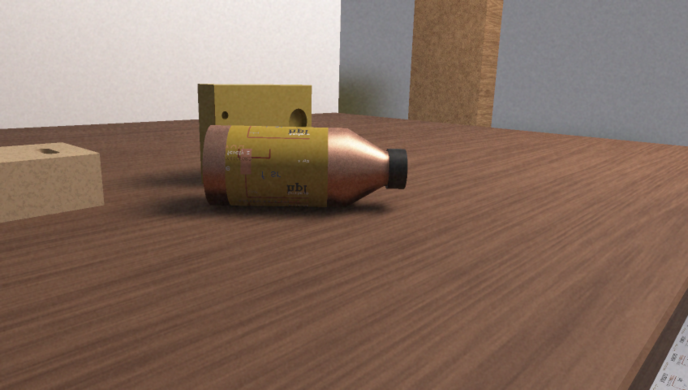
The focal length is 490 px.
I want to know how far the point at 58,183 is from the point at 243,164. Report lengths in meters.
0.12
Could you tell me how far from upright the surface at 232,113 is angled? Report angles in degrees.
0
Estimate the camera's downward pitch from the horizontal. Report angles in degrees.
14
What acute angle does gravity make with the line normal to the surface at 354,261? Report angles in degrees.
0
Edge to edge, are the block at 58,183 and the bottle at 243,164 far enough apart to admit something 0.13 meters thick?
no
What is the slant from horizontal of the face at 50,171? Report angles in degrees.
90
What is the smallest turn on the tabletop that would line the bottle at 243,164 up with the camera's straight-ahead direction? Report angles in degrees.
87
